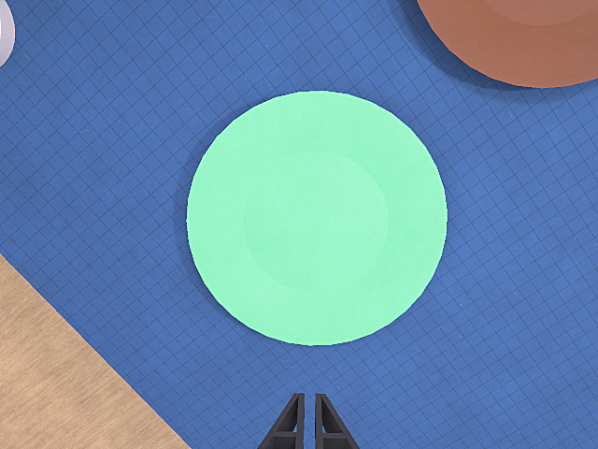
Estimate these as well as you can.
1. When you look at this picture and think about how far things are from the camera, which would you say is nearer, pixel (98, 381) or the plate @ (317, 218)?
plate @ (317, 218)
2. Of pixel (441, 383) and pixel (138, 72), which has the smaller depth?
pixel (138, 72)
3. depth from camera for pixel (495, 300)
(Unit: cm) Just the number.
41.1
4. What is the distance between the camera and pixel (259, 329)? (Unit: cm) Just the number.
40.6
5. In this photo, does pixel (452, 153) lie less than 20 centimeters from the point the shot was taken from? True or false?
False.
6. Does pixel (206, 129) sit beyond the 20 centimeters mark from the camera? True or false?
True.
